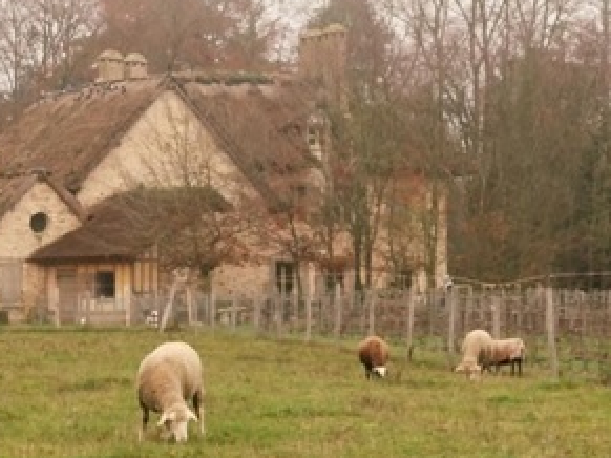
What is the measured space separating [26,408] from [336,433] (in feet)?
13.6

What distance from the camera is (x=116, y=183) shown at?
199 feet

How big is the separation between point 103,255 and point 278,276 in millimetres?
5864

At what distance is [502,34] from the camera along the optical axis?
58.4 m

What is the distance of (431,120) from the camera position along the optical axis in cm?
5048

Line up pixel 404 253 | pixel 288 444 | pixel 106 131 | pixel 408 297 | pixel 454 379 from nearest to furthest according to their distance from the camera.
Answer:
1. pixel 288 444
2. pixel 454 379
3. pixel 408 297
4. pixel 404 253
5. pixel 106 131

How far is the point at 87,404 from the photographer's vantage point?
2187 cm

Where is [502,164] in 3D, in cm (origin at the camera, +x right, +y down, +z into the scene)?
(562, -183, 5365)

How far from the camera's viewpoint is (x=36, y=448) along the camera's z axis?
1695 cm

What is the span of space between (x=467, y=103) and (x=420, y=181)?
543cm

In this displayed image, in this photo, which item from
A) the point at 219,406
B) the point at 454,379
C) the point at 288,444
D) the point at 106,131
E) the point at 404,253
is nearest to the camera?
the point at 288,444

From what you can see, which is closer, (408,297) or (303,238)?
(408,297)

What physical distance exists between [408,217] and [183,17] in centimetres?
2953

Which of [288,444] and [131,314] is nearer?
[288,444]

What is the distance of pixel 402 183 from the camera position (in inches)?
1950

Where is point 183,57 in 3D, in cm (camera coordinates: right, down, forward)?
(-494, -694, 7614)

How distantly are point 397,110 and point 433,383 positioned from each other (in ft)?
77.2

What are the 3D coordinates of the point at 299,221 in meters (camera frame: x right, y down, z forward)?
(-0.18, -0.21, 52.57)

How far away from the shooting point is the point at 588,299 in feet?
93.9

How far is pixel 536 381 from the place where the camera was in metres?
26.6

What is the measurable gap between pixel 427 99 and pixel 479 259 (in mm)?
4678

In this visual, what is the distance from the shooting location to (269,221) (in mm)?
52716
